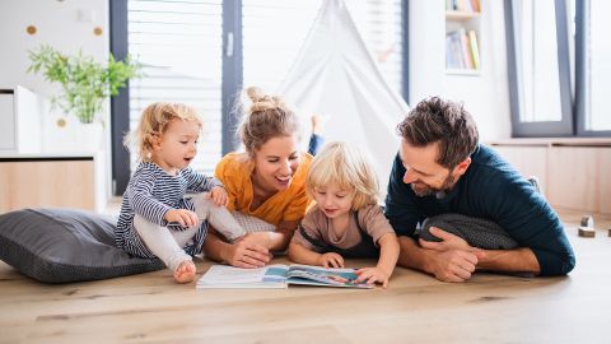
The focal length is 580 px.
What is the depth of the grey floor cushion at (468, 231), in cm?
145.0
